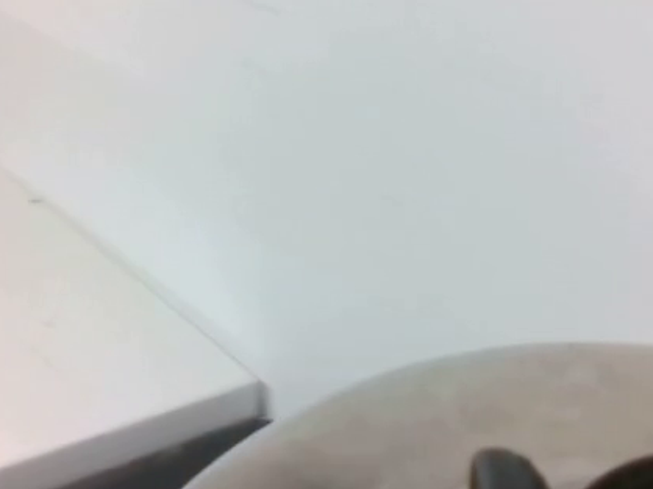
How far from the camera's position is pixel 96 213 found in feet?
2.93

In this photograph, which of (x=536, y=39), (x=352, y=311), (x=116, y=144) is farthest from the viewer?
(x=116, y=144)

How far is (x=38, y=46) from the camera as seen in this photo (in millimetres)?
905

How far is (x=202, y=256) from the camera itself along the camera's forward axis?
2.469ft

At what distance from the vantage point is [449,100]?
1.651ft

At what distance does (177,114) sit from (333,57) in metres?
0.20

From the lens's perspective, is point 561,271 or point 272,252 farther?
point 272,252

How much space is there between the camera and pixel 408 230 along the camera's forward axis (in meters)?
0.55

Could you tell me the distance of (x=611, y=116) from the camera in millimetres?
426

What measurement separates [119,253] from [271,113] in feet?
0.98

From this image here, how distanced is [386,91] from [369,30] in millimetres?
36

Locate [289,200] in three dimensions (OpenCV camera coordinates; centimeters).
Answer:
(-2.5, -3.0, 63.9)

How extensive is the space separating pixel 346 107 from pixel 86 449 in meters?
0.30

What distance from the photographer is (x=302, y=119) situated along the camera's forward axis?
0.61 m

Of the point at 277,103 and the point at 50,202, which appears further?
the point at 50,202

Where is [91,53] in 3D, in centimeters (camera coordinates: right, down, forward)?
(-20.7, -16.8, 82.3)

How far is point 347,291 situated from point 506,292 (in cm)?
13.8

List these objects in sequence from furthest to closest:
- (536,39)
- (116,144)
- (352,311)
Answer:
(116,144) > (352,311) > (536,39)

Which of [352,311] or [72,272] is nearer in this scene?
[352,311]

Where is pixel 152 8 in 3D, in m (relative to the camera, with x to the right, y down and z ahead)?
(-0.134, -0.182, 0.724)

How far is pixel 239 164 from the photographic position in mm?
678

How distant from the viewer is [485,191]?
496mm

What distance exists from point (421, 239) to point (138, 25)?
1.101 feet
